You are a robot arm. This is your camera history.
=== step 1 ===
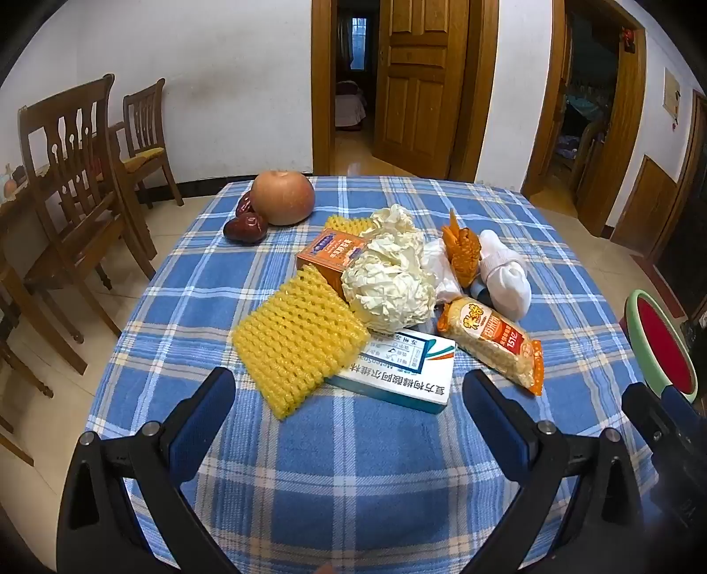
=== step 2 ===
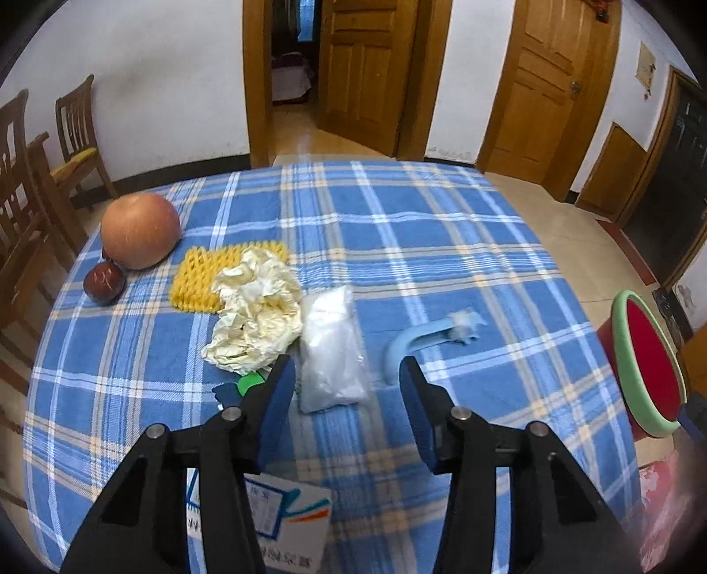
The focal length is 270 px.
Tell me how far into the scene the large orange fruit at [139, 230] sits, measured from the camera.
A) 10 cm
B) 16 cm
B) 16 cm
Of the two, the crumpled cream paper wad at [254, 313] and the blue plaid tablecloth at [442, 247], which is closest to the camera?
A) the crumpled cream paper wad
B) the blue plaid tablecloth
A) the crumpled cream paper wad
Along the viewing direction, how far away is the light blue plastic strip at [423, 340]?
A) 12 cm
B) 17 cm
B) 17 cm
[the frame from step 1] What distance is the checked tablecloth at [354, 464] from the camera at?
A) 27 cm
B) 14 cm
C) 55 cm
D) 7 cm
B) 14 cm
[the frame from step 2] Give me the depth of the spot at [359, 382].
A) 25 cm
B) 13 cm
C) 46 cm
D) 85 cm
B) 13 cm
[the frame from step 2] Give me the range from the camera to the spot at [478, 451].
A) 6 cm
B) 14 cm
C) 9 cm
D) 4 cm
A) 6 cm
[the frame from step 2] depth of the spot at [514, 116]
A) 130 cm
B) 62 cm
A) 130 cm
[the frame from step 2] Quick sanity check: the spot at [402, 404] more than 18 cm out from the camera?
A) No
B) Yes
A) No
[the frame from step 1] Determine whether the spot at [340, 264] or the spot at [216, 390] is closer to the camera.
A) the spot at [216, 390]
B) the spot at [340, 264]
A) the spot at [216, 390]
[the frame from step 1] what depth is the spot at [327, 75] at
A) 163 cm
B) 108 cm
B) 108 cm
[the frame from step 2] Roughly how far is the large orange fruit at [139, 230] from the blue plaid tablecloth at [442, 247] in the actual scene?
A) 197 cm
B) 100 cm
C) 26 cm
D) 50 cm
C) 26 cm
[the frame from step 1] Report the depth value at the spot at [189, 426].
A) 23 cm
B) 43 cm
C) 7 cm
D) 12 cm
C) 7 cm
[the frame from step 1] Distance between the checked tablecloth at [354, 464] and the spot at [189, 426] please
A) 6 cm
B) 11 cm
B) 11 cm
